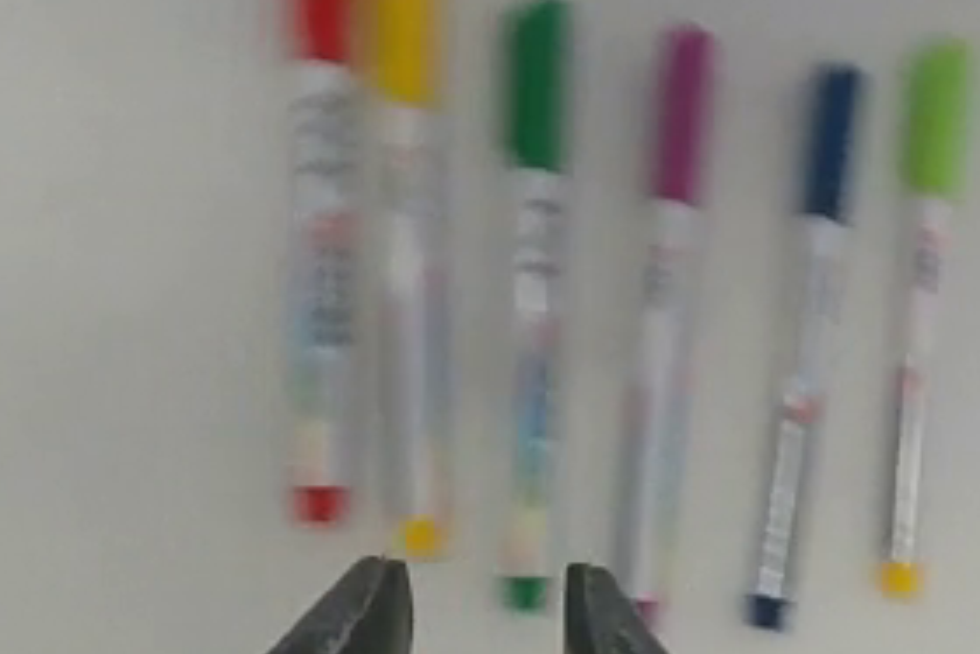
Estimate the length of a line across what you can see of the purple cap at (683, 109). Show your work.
True size ≈ 4.1 cm
Edges: (678, 196), (689, 25)
Size in the image = √((689 − 678)² + (196 − 25)²) = 171 px
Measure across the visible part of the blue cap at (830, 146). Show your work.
True size ≈ 3.8 cm
Edges: (821, 216), (841, 63)
Size in the image = √((841 − 821)² + (216 − 63)²) = 154 px
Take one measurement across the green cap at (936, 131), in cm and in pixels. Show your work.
True size ≈ 4.1 cm
Edges: (933, 193), (941, 39)
Size in the image = √((941 − 933)² + (193 − 39)²) = 154 px
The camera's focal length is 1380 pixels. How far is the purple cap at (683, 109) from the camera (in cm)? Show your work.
Depth = focal length × true size ÷ size in the image = 1380 × 4.1 ÷ 171 = 33.1 cm
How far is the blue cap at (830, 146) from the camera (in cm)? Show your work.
Depth = focal length × true size ÷ size in the image = 1380 × 3.8 ÷ 154 = 34.1 cm
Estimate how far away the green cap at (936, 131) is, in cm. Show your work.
Depth = focal length × true size ÷ size in the image = 1380 × 4.1 ÷ 154 = 36.7 cm
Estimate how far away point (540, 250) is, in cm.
31.4
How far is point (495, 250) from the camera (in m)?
0.313
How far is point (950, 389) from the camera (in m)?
0.345
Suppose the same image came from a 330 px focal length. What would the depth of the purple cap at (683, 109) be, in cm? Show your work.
Depth = focal length × true size ÷ size in the image = 330 × 4.1 ÷ 171 = 7.9 cm
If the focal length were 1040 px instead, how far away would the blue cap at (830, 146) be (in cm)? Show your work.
Depth = focal length × true size ÷ size in the image = 1040 × 3.8 ÷ 154 = 25.7 cm
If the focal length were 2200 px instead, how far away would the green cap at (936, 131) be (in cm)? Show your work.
Depth = focal length × true size ÷ size in the image = 2200 × 4.1 ÷ 154 = 58.6 cm
